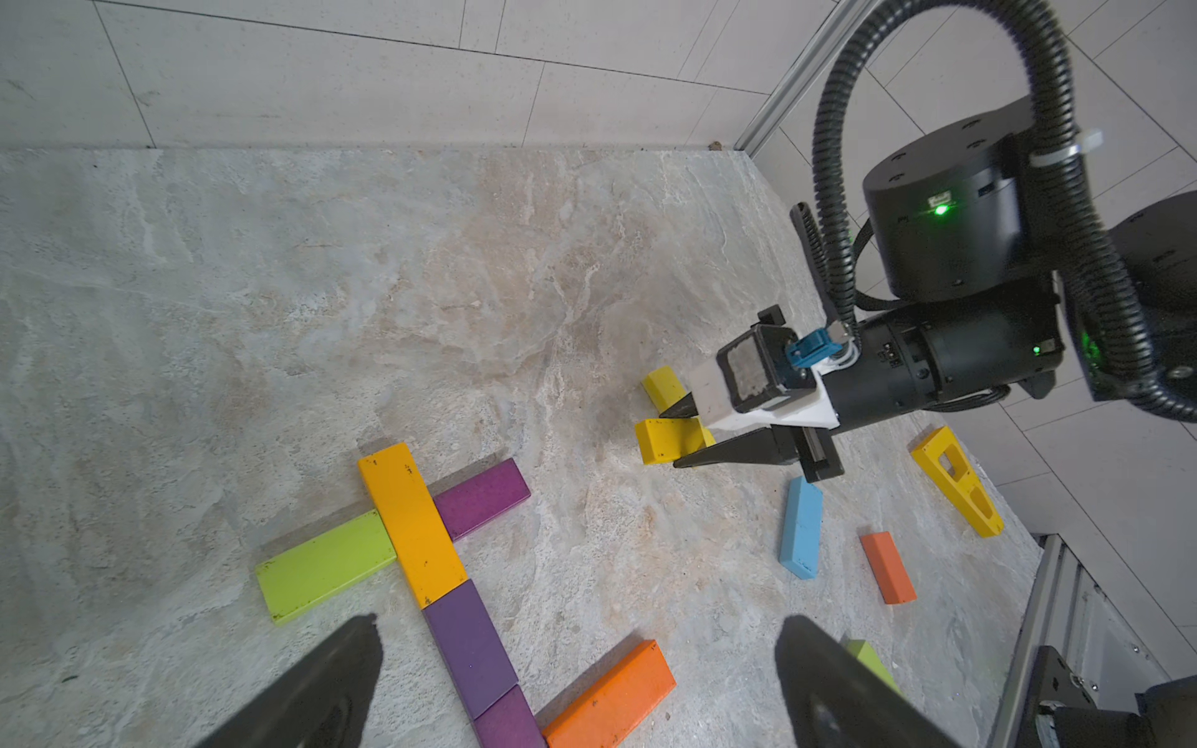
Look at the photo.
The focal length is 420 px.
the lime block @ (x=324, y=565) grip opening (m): 0.030
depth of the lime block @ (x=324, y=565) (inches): 8.6
